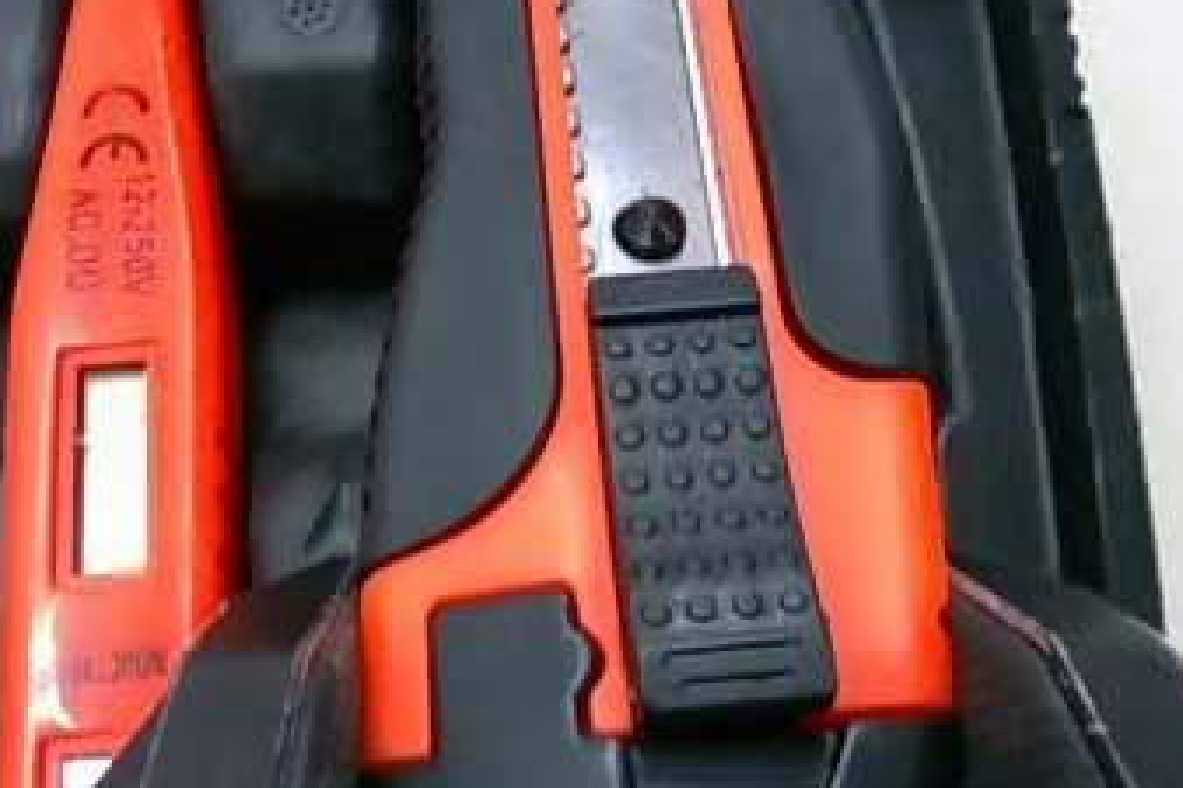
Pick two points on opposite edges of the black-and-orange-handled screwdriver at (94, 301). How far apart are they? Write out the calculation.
Real size ≈ 1.7 cm
Edge pixels: (17, 299), (233, 306)
Size in pixels = √((233 - 17)² + (306 - 299)²) = 216 px
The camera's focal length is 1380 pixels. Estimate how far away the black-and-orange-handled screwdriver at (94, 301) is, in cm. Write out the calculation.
Depth = focal length × real size / size in pixels = 1380 × 1.7 / 216 = 10.9 cm
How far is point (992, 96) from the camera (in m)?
0.121
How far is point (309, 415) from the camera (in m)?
0.122
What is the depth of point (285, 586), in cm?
8.7
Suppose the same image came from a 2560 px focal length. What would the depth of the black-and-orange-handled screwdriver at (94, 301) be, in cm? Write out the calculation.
Depth = focal length × real size / size in pixels = 2560 × 1.7 / 216 = 20.1 cm
